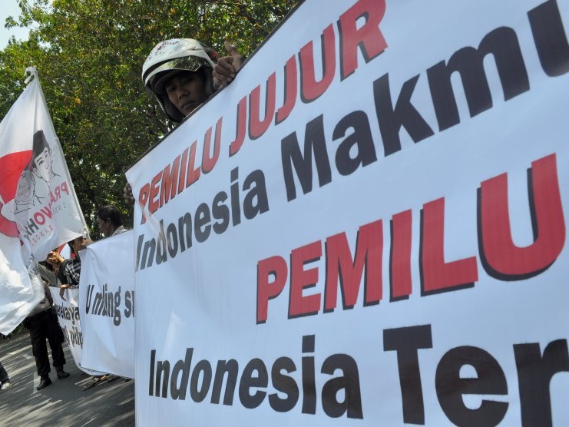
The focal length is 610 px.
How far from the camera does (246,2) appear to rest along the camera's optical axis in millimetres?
10674

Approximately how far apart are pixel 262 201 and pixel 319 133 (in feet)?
1.05

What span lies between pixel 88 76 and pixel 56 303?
10786 millimetres

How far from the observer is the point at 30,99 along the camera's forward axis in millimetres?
4829

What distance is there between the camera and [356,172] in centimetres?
149

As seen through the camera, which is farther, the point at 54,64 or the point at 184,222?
the point at 54,64

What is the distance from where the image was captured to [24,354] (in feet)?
56.2

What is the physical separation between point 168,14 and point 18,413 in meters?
7.37

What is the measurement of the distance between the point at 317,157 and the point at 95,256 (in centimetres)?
286

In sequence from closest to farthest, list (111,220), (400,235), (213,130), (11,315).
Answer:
(400,235) → (213,130) → (11,315) → (111,220)

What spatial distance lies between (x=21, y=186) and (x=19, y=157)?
0.82 ft

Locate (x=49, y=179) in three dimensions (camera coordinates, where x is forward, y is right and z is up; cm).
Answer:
(444, -173, 25)

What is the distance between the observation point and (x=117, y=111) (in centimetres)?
1477

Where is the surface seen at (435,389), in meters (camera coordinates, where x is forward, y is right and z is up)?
(1.21, 0.30, -0.35)

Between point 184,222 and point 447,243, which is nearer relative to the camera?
point 447,243

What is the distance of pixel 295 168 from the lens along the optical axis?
67.8 inches

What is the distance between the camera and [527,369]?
1.06m

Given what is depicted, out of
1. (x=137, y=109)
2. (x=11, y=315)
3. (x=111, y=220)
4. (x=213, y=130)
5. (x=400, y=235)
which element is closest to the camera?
(x=400, y=235)

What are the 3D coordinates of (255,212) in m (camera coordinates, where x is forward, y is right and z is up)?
(1.88, -0.09, 0.00)

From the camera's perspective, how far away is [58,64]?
17781mm

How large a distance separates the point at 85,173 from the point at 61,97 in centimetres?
396

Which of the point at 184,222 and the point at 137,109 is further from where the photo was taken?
the point at 137,109

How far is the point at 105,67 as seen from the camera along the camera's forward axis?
13548 mm
